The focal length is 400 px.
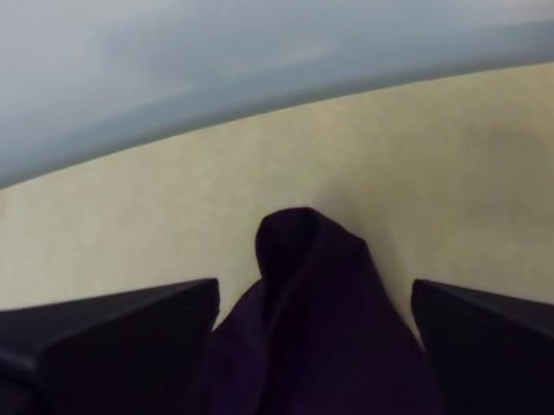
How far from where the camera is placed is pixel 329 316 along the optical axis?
145 millimetres

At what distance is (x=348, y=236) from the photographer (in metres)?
0.161

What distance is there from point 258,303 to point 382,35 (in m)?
0.166

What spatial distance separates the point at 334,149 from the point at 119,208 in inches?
4.34

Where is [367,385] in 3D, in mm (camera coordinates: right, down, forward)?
(32, 67, 136)

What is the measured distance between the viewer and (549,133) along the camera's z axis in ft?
0.520

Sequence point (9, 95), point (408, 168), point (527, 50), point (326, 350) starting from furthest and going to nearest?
point (527, 50) > point (9, 95) > point (408, 168) > point (326, 350)

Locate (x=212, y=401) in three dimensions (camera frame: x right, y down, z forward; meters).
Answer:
(-0.027, 0.077, 0.143)

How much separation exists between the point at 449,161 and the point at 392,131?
3.0cm

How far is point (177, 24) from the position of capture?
18.3cm

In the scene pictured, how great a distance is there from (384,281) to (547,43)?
231 mm

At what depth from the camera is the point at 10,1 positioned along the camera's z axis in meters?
0.140

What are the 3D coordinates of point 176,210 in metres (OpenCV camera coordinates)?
(-0.048, 0.002, 0.184)

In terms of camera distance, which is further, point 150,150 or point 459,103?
point 150,150

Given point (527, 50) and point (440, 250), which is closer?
point (440, 250)

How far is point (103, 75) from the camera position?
0.666ft

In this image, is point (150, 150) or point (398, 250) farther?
point (150, 150)

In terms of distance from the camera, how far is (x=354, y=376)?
0.138 m

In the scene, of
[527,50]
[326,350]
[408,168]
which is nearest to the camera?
[326,350]

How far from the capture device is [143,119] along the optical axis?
0.243 m

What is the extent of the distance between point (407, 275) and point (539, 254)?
0.061 metres

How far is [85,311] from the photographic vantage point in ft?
0.205

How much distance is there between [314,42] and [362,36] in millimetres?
29
